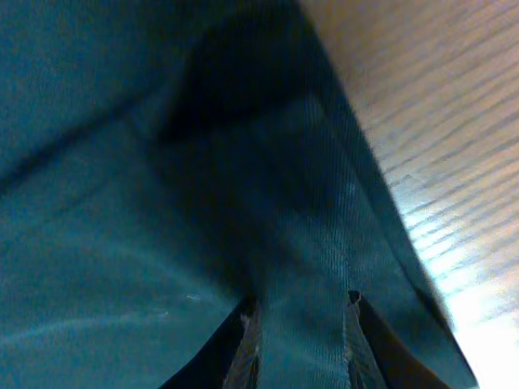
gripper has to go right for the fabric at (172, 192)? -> nope
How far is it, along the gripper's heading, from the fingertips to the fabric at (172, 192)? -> approx. 27 millimeters
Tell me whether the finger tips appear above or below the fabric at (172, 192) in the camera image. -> below
